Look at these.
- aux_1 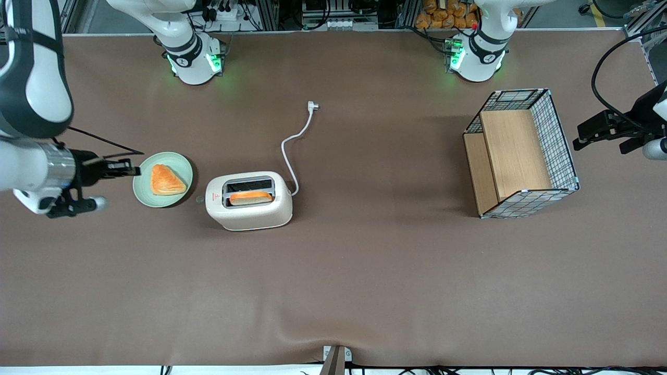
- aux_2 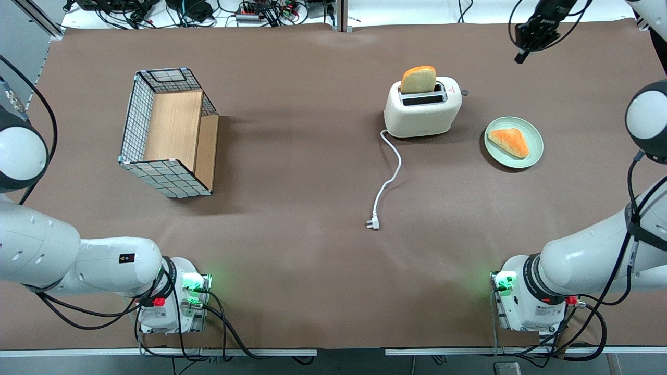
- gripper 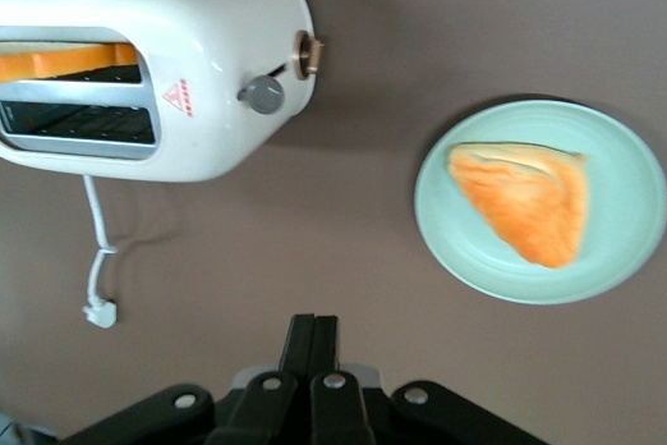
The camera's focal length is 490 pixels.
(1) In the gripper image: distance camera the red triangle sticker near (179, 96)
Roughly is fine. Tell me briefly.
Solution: 30 cm.
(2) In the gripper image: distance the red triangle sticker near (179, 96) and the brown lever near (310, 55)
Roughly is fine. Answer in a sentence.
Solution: That's roughly 13 cm.
